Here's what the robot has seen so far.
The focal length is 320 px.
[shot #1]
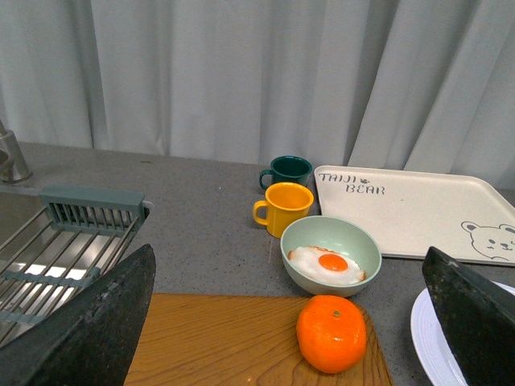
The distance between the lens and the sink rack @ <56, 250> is 57.4 cm.
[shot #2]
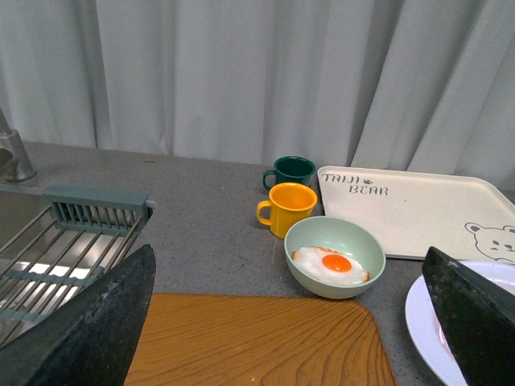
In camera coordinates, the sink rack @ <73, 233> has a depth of 60.5 cm.
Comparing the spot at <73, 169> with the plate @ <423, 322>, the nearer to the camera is the plate @ <423, 322>.
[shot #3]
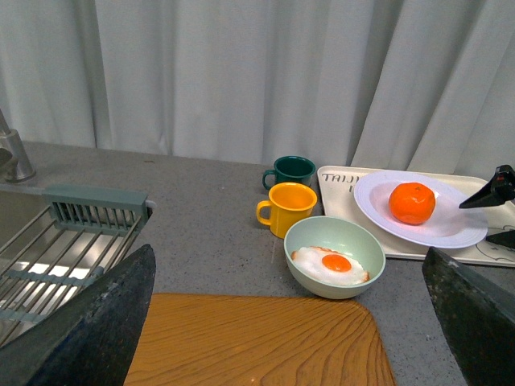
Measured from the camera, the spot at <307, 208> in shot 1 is 48.9 cm away.
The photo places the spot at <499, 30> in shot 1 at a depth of 52.7 cm.
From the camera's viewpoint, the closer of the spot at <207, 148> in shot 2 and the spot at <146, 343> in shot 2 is the spot at <146, 343> in shot 2.
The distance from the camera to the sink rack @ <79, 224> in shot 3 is 62.1 cm.
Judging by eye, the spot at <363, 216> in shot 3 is 58.5 cm from the camera.
